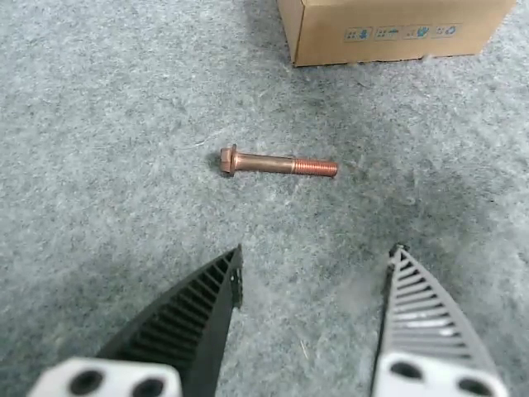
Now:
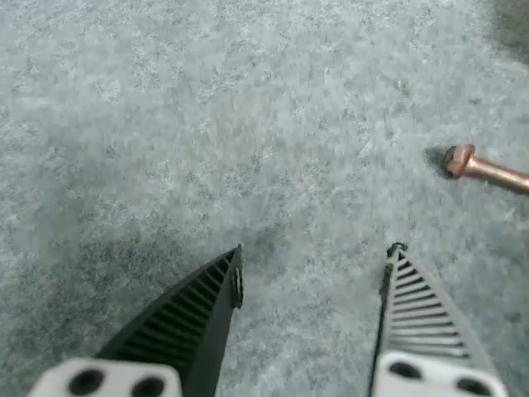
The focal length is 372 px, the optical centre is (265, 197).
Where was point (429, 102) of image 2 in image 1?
[203, 112]
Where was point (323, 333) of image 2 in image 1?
hidden
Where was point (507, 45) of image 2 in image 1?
[260, 46]
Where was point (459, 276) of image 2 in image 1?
[247, 258]
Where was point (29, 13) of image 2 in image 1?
out of view
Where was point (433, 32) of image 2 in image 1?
[198, 47]
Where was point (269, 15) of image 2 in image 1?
[41, 60]
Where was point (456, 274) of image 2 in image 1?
[244, 256]
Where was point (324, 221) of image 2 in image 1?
[126, 247]
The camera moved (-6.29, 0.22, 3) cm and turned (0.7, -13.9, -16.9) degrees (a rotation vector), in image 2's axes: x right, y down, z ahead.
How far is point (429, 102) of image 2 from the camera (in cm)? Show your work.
Match in image 1: (203, 112)
Lens distortion: small
Corrected for the turn = (203, 112) rotated by (-0.7, 13.9, 16.9) degrees = (319, 116)
Disparity in x = 319 - 429 = -110 px
Pixels from centre = 319 - 265 = 54 px
Depth = (focal length * move right - pixels from centre * move ahead) / disparity = (372 * (-6.29) - 54 * 3) / (-110) = (-2339.88 - 162) / (-110) = -2501.88 / (-110) = 22.7 cm
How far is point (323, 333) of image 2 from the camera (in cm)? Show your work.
Match in image 1: hidden, so can't triangulate
Depth by eye ~ 17.1 cm
